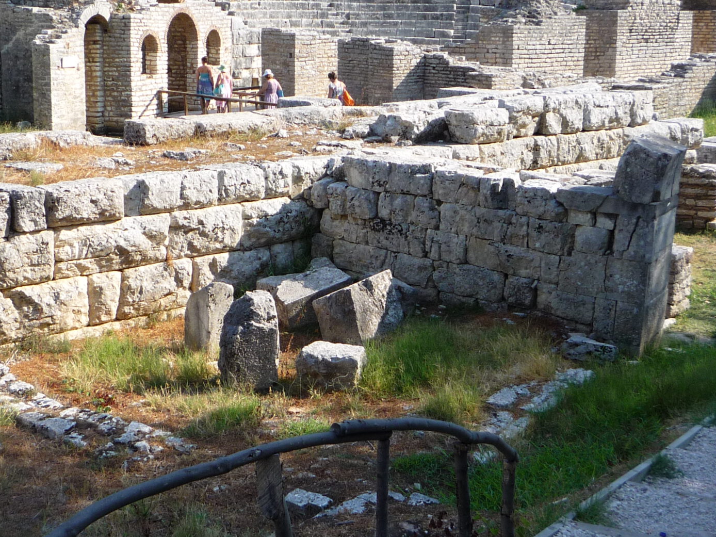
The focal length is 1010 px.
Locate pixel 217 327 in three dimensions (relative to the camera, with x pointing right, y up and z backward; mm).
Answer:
(-1063, -449, -7583)

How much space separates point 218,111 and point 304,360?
1109cm

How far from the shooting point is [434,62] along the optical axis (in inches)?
774

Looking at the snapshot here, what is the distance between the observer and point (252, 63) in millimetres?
21065

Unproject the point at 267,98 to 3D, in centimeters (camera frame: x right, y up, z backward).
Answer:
(-137, 258, -1522)

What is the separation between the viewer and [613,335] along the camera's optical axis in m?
7.91

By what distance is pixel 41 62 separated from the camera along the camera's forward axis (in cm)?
1636

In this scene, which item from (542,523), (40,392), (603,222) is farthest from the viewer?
(603,222)

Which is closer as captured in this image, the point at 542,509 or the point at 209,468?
the point at 209,468

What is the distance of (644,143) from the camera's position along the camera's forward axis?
769cm

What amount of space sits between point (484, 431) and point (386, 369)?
9.28 ft

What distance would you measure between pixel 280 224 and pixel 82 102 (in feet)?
30.3

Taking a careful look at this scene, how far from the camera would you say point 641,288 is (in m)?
7.77

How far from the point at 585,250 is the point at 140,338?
3585mm

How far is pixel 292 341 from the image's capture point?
808 cm

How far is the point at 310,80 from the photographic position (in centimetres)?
2001

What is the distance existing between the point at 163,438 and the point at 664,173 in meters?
4.18

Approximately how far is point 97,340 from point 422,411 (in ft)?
8.86

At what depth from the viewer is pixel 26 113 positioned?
17495 mm

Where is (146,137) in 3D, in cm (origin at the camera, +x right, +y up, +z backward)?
(-224, 138, -1053)

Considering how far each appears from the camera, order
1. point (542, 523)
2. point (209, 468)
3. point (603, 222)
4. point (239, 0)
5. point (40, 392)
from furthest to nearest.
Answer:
point (239, 0)
point (603, 222)
point (40, 392)
point (542, 523)
point (209, 468)

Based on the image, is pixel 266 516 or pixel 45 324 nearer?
pixel 266 516

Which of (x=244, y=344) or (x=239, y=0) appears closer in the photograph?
(x=244, y=344)
